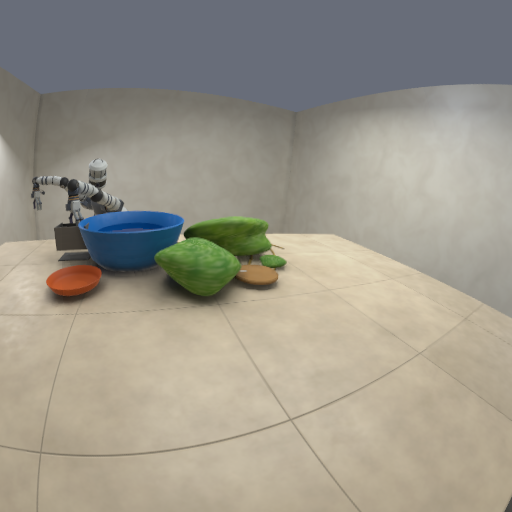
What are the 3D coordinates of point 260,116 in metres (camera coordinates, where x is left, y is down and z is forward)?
(-0.080, -2.475, 3.918)

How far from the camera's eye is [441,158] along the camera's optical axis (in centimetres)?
188.0

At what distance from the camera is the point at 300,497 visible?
25.7cm

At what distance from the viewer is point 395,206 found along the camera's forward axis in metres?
2.511

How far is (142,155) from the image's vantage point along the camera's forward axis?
11.103ft

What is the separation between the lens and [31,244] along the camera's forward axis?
1158mm

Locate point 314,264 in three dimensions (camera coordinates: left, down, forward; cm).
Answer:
(-32.9, 4.8, 136.7)

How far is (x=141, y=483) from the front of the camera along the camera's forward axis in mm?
245

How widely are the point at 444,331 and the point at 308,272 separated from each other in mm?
717

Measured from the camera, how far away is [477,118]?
139.9 cm

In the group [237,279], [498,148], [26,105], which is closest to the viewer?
[237,279]

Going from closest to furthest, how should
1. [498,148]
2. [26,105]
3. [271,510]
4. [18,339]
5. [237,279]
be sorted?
[271,510] < [18,339] < [237,279] < [498,148] < [26,105]

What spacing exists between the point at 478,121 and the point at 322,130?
2.499 metres

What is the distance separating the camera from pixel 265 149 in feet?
13.693

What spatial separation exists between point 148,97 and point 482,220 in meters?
4.581

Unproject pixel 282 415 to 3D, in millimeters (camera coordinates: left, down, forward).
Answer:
(-54, 327, 433)

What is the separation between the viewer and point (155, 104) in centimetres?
317.0

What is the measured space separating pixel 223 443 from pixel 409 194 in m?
2.820

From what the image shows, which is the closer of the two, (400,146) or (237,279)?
(237,279)

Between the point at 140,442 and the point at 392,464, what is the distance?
469mm

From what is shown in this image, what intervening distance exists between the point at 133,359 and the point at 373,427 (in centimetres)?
57.7

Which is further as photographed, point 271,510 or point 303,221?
point 303,221

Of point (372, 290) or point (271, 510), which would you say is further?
point (372, 290)
